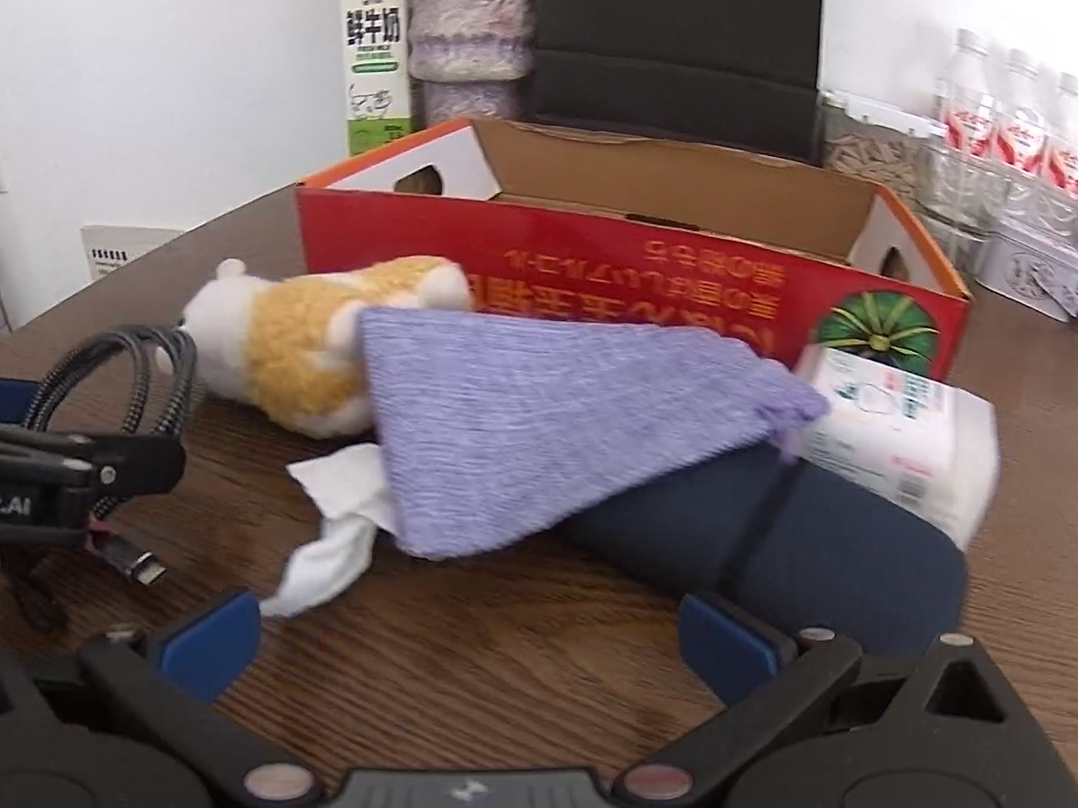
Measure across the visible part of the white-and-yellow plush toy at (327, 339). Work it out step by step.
Physical size ≈ 6.0 cm
Opposite edges: (326, 274), (329, 436)
Size in pixels = √((329 - 326)² + (436 - 274)²) = 162 px
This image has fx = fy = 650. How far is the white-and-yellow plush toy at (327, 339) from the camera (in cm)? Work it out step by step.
Depth = focal length · physical size / size in pixels = 650 · 6.0 / 162 = 24.1 cm
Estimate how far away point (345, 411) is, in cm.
22.7
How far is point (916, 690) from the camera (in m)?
0.07
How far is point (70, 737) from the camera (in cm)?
5.5
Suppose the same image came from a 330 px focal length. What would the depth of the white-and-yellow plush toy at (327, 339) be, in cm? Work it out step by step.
Depth = focal length · physical size / size in pixels = 330 · 6.0 / 162 = 12.2 cm
